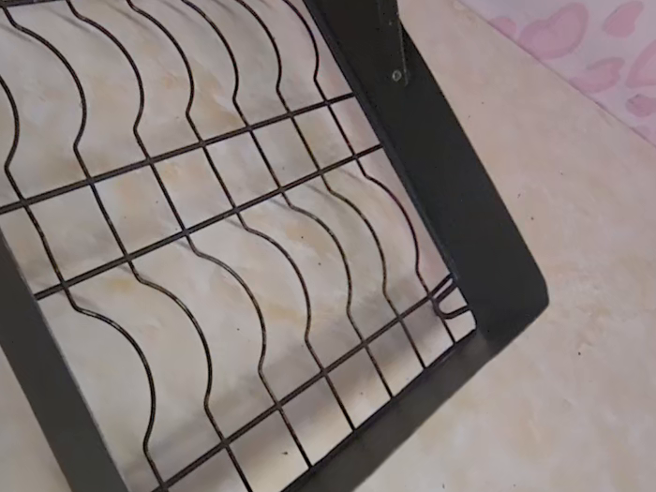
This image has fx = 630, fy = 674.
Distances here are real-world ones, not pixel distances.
Question: Work out how far point (x=182, y=14) is from point (x=60, y=116).
Answer: 4.2 inches

Question: closer one? point (x=182, y=14) / point (x=60, y=116)
Answer: point (x=60, y=116)

Question: what's the gap in depth from point (x=41, y=378) to point (x=606, y=345)
Answer: 13.9 inches

Question: Give me the depth of point (x=311, y=81).
Answer: 16.5 inches

